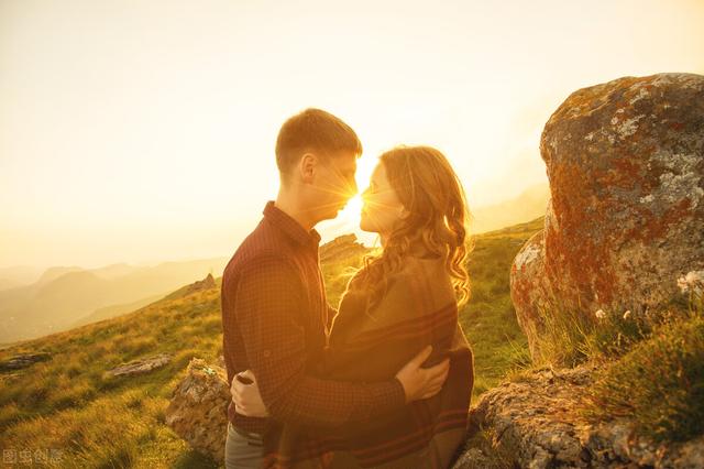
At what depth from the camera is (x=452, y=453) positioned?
9.80 ft

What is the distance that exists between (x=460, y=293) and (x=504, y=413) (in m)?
1.55

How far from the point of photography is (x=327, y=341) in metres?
3.20

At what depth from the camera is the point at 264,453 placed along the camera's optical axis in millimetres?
2994

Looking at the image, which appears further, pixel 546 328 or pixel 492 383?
pixel 492 383

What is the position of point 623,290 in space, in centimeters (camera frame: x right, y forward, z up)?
(282, 385, -58)

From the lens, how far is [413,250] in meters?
3.23

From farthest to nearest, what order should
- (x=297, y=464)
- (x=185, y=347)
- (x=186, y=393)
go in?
(x=185, y=347) → (x=186, y=393) → (x=297, y=464)

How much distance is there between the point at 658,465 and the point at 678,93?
150 inches

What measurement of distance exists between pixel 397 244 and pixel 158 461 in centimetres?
671

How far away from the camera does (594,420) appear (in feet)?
7.57

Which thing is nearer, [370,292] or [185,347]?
[370,292]

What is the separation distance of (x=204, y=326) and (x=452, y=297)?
57.0 feet

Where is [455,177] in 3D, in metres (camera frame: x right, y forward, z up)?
(1.01, 3.61, 0.55)

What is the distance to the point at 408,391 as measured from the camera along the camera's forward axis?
2721 millimetres

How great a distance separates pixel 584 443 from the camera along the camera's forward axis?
222cm

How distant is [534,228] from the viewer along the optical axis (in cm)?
4031

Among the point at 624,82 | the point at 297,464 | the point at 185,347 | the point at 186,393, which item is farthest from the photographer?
the point at 185,347

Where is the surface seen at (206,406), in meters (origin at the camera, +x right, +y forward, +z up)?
(-2.66, 6.77, -3.15)

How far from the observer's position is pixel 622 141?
3982 mm

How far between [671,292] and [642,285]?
0.84 ft

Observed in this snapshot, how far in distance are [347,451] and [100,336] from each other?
24075mm

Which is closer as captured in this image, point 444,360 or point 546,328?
point 444,360
